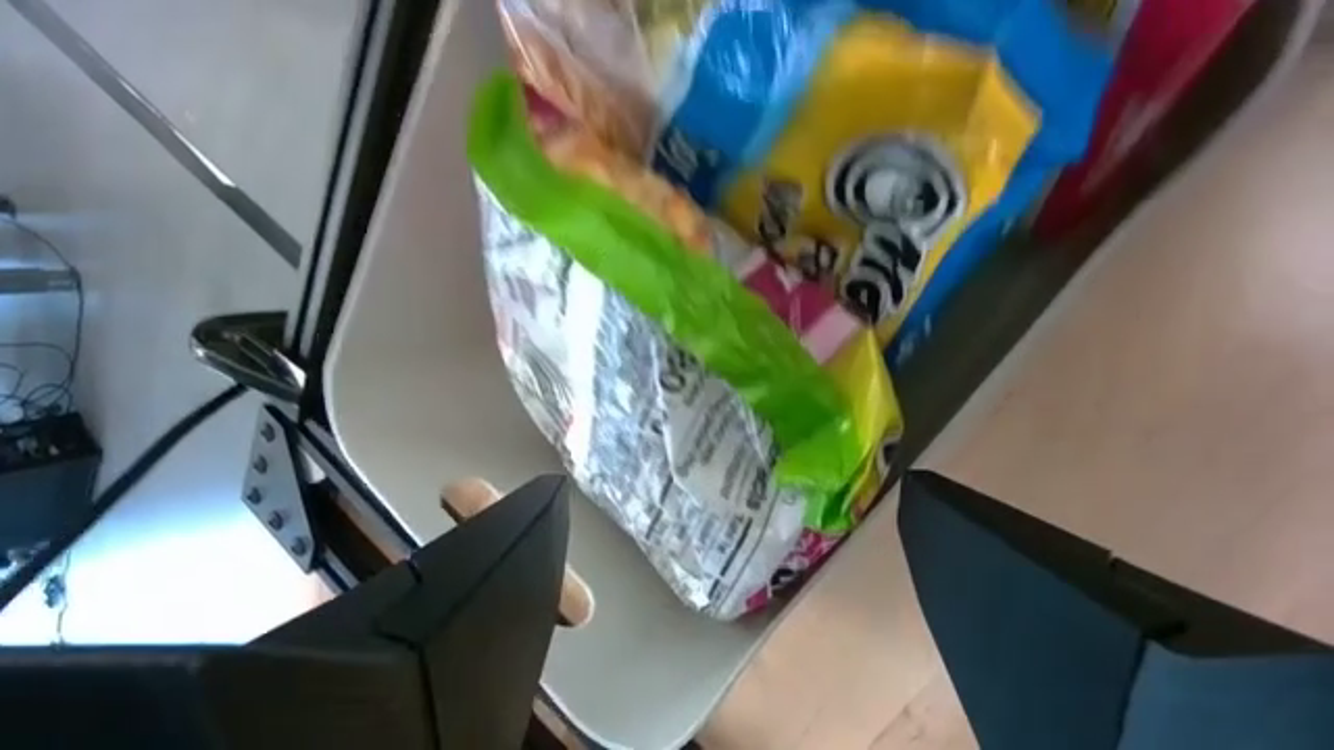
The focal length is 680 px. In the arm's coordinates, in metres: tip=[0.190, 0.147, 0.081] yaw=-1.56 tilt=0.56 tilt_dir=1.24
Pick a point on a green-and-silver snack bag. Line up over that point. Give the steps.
Green-and-silver snack bag: pixel (668, 396)
Going straight down, the gripper lands at: (764, 479)
Offset right in the picture ≈ -0.017 m
Offset up in the picture ≈ 0.013 m
Picture right, in the arm's axes = (cos(yaw), sin(yaw)) = (cos(-1.56), sin(-1.56)) = (0.011, -1.000)
Picture up, in the arm's axes = (-sin(yaw), cos(yaw)) = (1.000, 0.011)
Move = offset right × picture right + offset up × picture up = -0.017 × (0.011, -1.000) + 0.013 × (1.000, 0.011) = (0.013, 0.017) m
New position = tip + move = (0.190, 0.147) + (0.013, 0.017) = (0.203, 0.164) m
Distance to move = √(0.013² + 0.017²) = 0.021 m
Lined up before the move (within 0.02 m)? 0.021 ≥ 0.02, so no
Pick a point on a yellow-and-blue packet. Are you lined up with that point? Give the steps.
Yellow-and-blue packet: pixel (876, 144)
Going straight down, the gripper lands at: (764, 479)
Offset right in the picture ≈ 0.016 m
Offset up in the picture ≈ 0.056 m
Picture right, in the arm's axes = (cos(yaw), sin(yaw)) = (cos(-1.56), sin(-1.56)) = (0.011, -1.000)
Picture up, in the arm's axes = (-sin(yaw), cos(yaw)) = (1.000, 0.011)
Move = offset right × picture right + offset up × picture up = 0.016 × (0.011, -1.000) + 0.056 × (1.000, 0.011) = (0.056, -0.015) m
New position = tip + move = (0.190, 0.147) + (0.056, -0.015) = (0.246, 0.132) m
Distance to move = √(0.056² + (-0.015)²) = 0.058 m
Lined up (within 0.02 m)? 0.058 ≥ 0.02, so no
